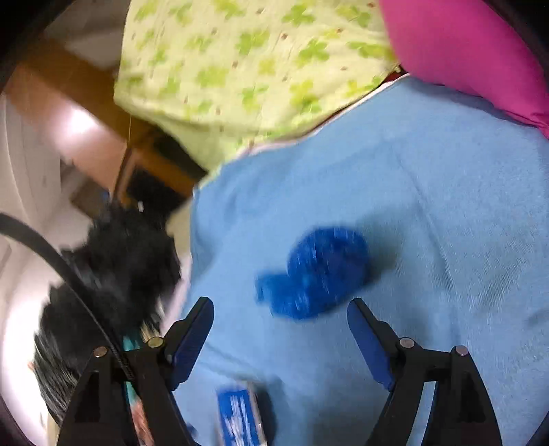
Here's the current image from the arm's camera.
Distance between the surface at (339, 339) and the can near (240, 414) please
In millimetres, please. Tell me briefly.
Just about 120 mm.
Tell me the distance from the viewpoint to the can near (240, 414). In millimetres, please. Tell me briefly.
Depth: 143 mm.
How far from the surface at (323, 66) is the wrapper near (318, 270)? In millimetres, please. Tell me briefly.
About 603 mm, straight-line.
